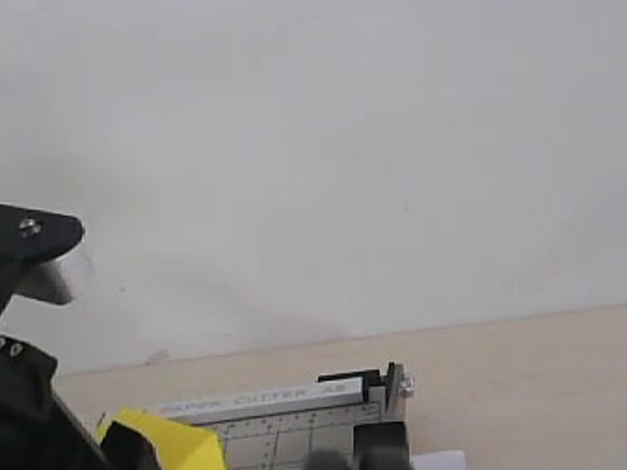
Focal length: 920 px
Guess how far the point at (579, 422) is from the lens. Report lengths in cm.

approximately 55 centimeters

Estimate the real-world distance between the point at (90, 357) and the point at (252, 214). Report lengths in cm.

approximately 18 centimeters

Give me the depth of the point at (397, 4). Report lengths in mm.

approximately 602 millimeters

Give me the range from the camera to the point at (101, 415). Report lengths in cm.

approximately 68 centimeters

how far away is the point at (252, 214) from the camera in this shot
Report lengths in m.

approximately 0.68 meters

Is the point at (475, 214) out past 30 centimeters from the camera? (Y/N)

Y

